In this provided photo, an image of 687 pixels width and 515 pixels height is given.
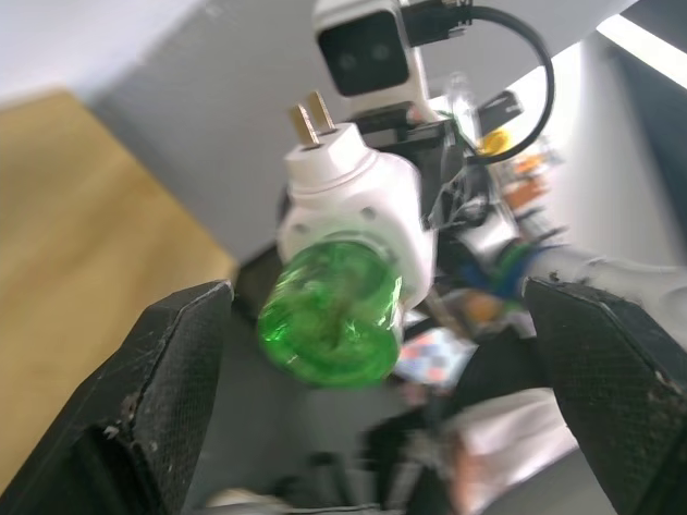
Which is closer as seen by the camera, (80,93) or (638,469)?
(638,469)

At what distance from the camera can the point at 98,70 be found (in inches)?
20.02

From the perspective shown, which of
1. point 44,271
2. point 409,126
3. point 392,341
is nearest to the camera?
point 392,341

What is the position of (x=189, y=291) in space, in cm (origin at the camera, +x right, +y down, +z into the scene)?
(-3.3, 0.7, 9.2)

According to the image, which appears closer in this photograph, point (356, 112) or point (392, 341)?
point (392, 341)

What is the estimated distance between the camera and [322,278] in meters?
0.111

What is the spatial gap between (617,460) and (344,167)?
0.103m

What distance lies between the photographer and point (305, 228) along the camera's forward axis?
143 mm

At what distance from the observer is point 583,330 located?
0.081 meters

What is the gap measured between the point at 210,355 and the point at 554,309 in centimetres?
7.3

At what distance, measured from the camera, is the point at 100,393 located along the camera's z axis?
0.062 m

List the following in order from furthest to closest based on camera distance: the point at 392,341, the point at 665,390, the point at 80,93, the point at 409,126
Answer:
1. the point at 80,93
2. the point at 409,126
3. the point at 392,341
4. the point at 665,390

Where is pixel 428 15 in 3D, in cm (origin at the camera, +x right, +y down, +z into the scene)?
(4.1, -11.7, 20.6)

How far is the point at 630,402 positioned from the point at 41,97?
1.786 ft

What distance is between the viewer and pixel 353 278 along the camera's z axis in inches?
4.47

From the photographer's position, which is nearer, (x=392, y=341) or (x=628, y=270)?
(x=392, y=341)

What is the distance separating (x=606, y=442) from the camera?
0.073m

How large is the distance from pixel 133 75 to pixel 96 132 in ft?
0.548

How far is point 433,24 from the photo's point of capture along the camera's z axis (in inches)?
8.14

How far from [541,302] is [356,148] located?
0.255 ft

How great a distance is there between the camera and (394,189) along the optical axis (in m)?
0.141

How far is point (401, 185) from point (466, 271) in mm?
249

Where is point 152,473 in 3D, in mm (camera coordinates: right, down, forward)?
(-28, 31, 62)
